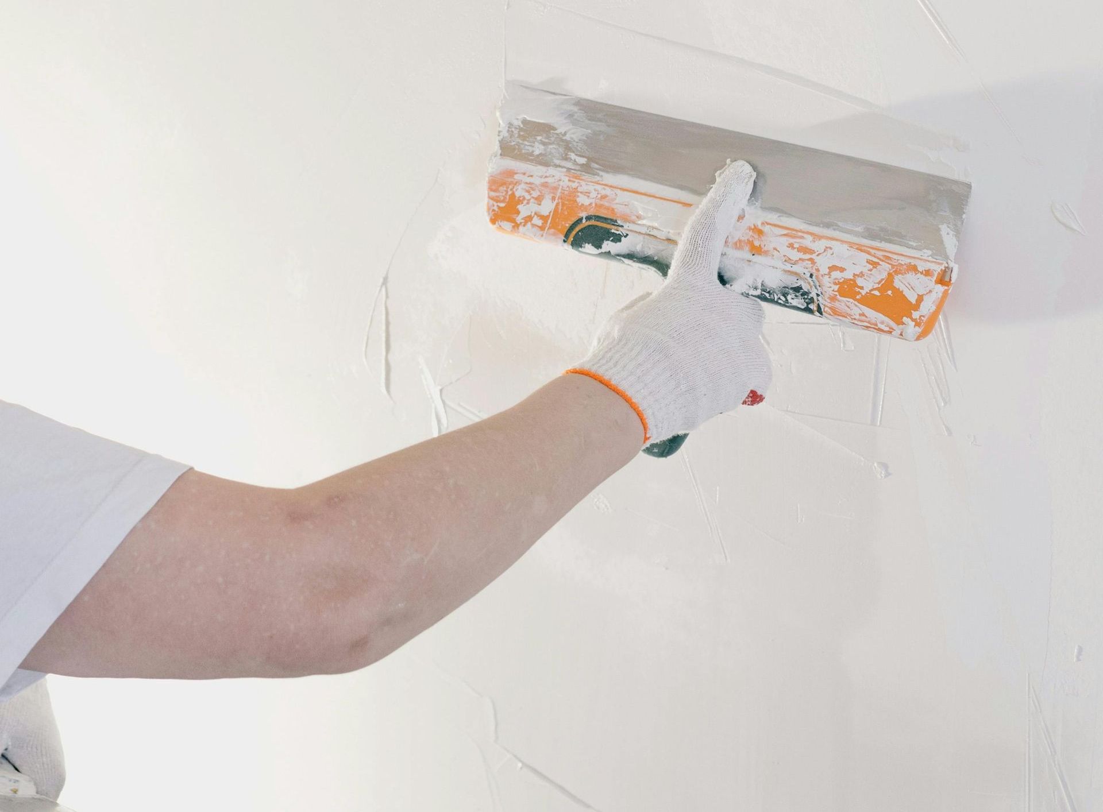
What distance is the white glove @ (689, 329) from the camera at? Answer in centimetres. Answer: Roughly 80.7 centimetres from the viewpoint.
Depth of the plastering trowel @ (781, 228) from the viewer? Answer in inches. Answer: 32.8 inches from the camera.
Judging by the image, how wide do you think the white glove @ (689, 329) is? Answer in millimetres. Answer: Just about 103 millimetres.
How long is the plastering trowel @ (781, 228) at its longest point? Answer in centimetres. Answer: It comes to about 33.6 centimetres.
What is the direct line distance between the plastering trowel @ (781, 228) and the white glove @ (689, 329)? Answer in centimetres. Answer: It comes to 10.3 centimetres.
